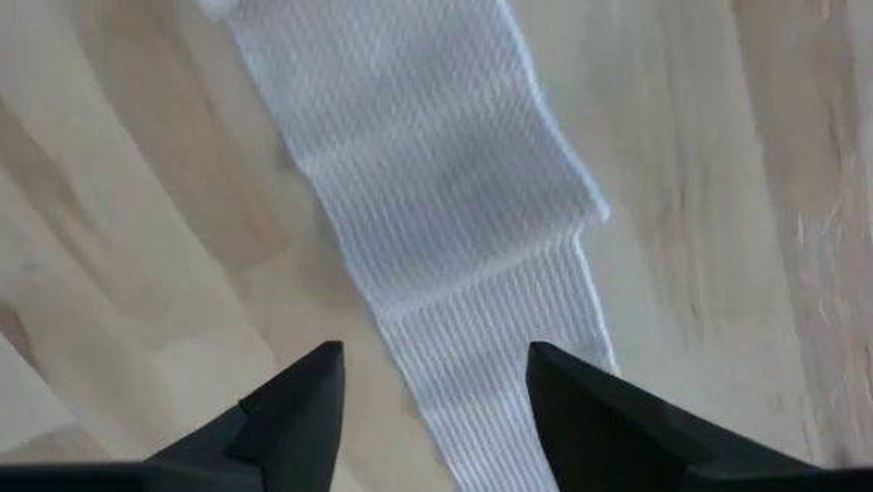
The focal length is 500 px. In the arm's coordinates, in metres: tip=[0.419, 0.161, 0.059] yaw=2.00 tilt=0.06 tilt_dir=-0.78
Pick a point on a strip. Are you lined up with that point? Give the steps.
Strip: at (476, 307)
Spot straight below the gripper: (431, 261)
Offset right in the image ~ 0.016 m
Offset up in the image ~ -0.017 m
Image right, in the arm's axes = (cos(yaw), sin(yaw)) = (cos(2.00), sin(2.00)) = (-0.416, 0.909)
Image up, in the arm's axes = (-sin(yaw), cos(yaw)) = (-0.909, -0.416)
Move = offset right * image right + offset up * image up = 0.016 * (-0.416, 0.909) + (-0.017) * (-0.909, -0.416) = (0.009, 0.022) m
Target = tip + move = (0.419, 0.161) + (0.009, 0.022) = (0.428, 0.183) m
Distance to move = sqrt(0.009**2 + 0.022**2) = 0.024 m
Lined up (within 0.02 m)? 0.024 >= 0.02, so no
